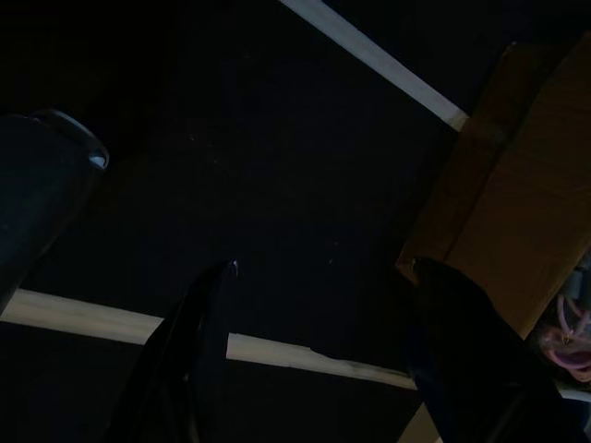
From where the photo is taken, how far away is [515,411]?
0.065m

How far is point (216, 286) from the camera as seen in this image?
84mm

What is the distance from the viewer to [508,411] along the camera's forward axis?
6.6 centimetres

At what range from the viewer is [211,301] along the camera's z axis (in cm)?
8.0
